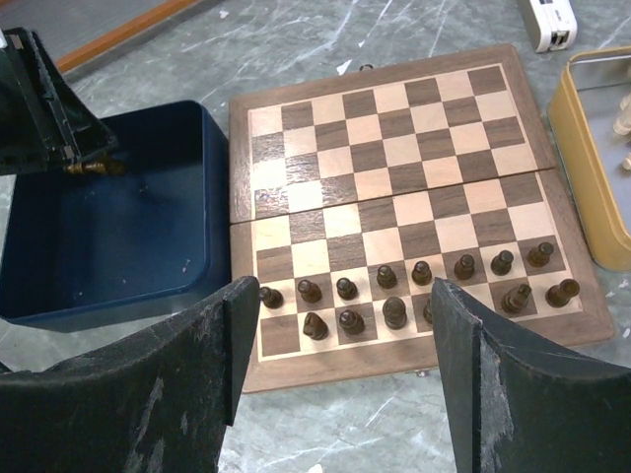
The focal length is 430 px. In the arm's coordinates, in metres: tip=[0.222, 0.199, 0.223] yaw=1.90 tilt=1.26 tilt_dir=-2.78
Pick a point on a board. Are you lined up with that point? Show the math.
Board: at (394, 160)
Going straight down, the gripper lands at: (382, 354)
Gap right in the image ~ 0.015 m
Gap up in the image ~ 0.169 m
Image right, in the arm's axes = (cos(yaw), sin(yaw)) = (cos(1.90), sin(1.90)) = (-0.323, 0.946)
Image up, in the arm's axes = (-sin(yaw), cos(yaw)) = (-0.946, -0.323)
Move = gap right * image right + gap up * image up = 0.015 * (-0.323, 0.946) + 0.169 * (-0.946, -0.323) = (-0.165, -0.040) m
Goal = tip + move = (0.222, 0.199) + (-0.165, -0.040) = (0.057, 0.159) m
Distance to move = sqrt((-0.165)**2 + (-0.040)**2) = 0.170 m
Lined up (within 0.02 m)? 0.170 >= 0.02, so no
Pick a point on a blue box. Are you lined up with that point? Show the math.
Blue box: at (116, 255)
Going straight down, the gripper lands at: (382, 354)
Gap right in the image ~ -0.255 m
Gap up in the image ~ 0.098 m
Image right, in the arm's axes = (cos(yaw), sin(yaw)) = (cos(1.90), sin(1.90)) = (-0.323, 0.946)
Image up, in the arm's axes = (-sin(yaw), cos(yaw)) = (-0.946, -0.323)
Move = gap right * image right + gap up * image up = -0.255 * (-0.323, 0.946) + 0.098 * (-0.946, -0.323) = (-0.010, -0.273) m
Goal = tip + move = (0.222, 0.199) + (-0.010, -0.273) = (0.212, -0.074) m
Distance to move = sqrt((-0.010)**2 + (-0.273)**2) = 0.273 m
Lined up (within 0.02 m)? 0.273 >= 0.02, so no
